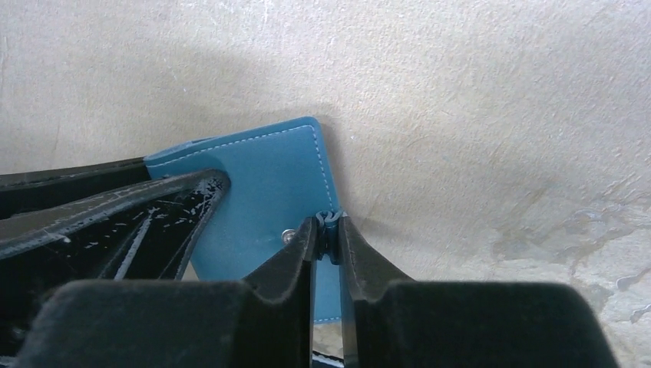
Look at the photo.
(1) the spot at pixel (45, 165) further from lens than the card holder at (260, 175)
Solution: Yes.
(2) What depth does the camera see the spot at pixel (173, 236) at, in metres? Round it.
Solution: 0.13 m.
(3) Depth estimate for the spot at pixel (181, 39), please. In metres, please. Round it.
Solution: 0.14 m.
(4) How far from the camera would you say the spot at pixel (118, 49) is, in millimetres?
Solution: 151 mm.
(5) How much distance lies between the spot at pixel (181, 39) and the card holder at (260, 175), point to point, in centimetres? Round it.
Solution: 7 cm.
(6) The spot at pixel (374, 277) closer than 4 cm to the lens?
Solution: No.
